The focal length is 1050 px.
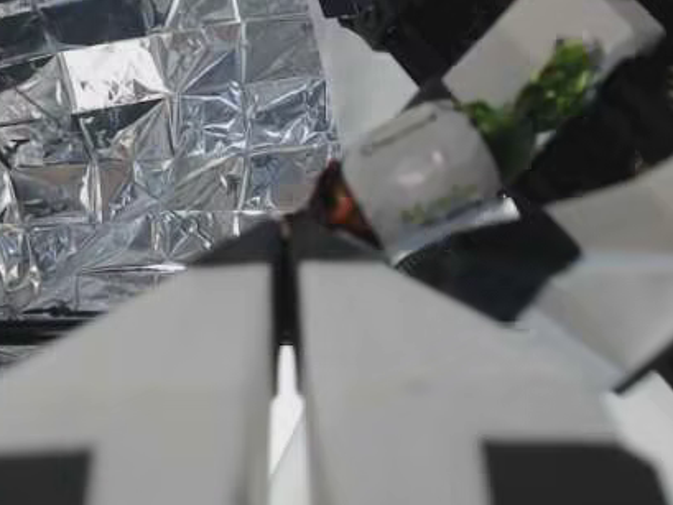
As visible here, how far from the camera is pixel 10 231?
1.15 m

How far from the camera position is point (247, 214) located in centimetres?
106.2

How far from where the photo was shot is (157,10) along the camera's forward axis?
1.03 metres

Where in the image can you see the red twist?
(333, 199)

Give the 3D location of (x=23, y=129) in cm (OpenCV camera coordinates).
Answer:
(-33.5, -13.2, 111.1)

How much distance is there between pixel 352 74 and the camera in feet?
3.25

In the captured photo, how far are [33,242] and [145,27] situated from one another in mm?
281

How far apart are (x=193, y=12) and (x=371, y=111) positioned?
0.20 m

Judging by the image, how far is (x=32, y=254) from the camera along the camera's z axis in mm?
1152

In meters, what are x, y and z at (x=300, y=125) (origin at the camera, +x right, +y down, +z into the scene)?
(-0.035, -0.124, 1.019)

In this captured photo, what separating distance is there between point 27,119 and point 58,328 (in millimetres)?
232

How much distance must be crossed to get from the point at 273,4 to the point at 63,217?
0.34 metres

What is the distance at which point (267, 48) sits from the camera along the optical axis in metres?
1.01

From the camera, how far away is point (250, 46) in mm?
1014

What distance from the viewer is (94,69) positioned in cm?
106.6
